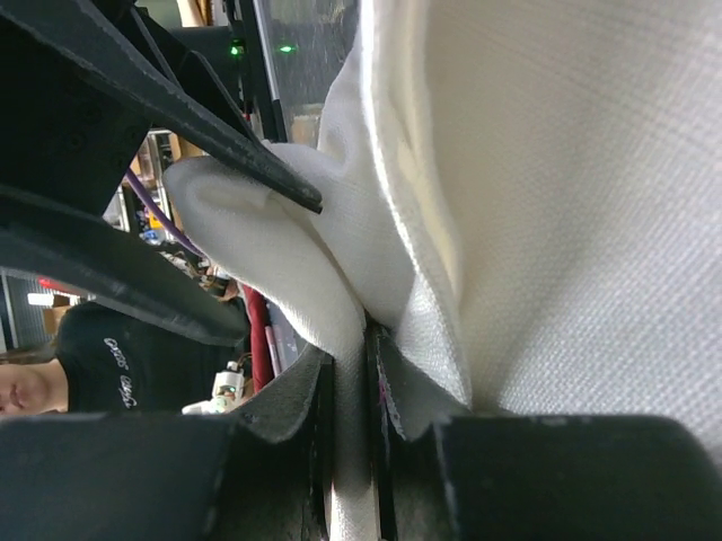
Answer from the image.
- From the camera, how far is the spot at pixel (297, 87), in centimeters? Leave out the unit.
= 22.3
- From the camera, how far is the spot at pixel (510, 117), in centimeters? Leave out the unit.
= 7.0
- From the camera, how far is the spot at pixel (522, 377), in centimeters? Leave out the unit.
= 8.1
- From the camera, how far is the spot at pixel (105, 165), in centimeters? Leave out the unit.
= 14.7
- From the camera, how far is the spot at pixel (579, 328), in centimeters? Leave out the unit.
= 6.4
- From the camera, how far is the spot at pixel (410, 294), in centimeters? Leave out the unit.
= 11.7
